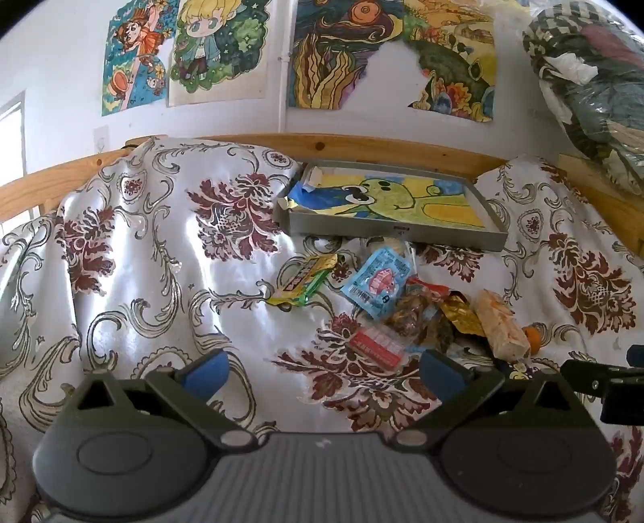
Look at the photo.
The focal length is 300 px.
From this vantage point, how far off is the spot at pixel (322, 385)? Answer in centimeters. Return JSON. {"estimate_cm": 21.9}
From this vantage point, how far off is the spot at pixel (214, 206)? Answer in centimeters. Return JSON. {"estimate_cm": 41.3}
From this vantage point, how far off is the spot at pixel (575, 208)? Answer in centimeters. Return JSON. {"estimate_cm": 39.0}
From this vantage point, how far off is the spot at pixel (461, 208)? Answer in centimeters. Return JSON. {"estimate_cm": 54.3}
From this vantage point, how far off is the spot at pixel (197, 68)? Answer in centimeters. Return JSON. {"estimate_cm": 55.7}
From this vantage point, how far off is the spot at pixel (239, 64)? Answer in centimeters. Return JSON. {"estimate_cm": 56.2}
